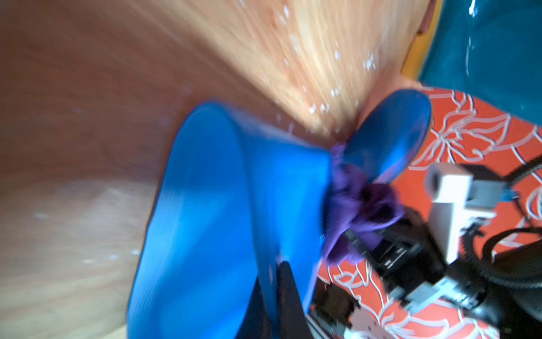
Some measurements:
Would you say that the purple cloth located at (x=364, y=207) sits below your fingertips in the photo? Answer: No.
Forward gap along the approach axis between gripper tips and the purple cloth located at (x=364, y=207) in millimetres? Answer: The remaining forward travel before the fingers are even with the purple cloth is 117 mm.
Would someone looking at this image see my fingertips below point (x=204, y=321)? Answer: No.
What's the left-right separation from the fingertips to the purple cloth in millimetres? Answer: Compared with the fingertips, the purple cloth sits off to the side by 107 mm right.
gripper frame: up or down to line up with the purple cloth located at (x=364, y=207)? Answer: In the gripper's frame, the vertical direction toward the purple cloth located at (x=364, y=207) is down.
